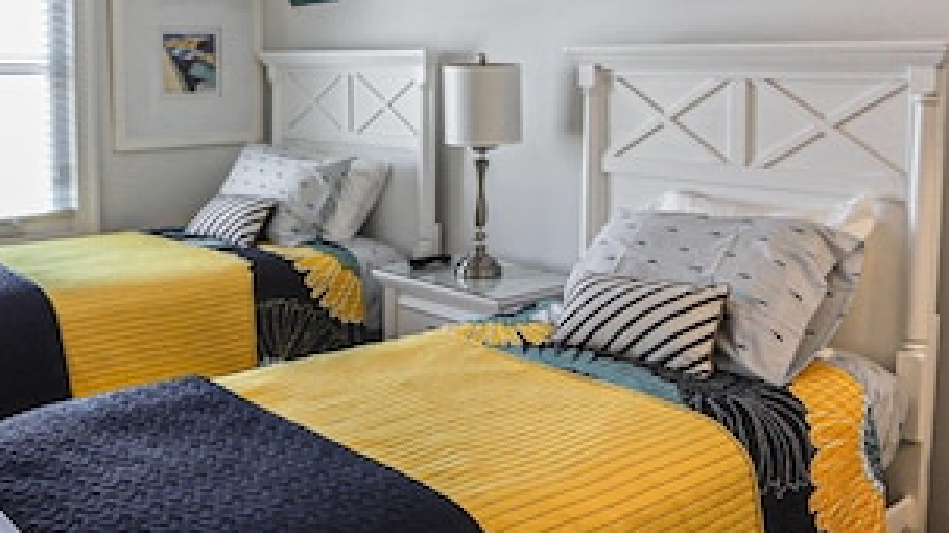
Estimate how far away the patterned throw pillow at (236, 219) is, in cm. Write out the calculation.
Edge pixels: (188, 221), (265, 235)
Actual size ≈ 29.9 cm
Apparent size = √((265 - 188)² + (235 - 221)²) = 78 px
Focal length ≈ 1060 px
Depth = focal length · actual size / apparent size = 1060 · 29.9 / 78 = 406.3 cm
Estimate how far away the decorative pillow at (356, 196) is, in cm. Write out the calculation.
Edge pixels: (373, 159), (337, 244)
Actual size ≈ 35.6 cm
Apparent size = √((373 - 337)² + (244 - 159)²) = 92 px
Depth = focal length · actual size / apparent size = 1060 · 35.6 / 92 = 410.2 cm
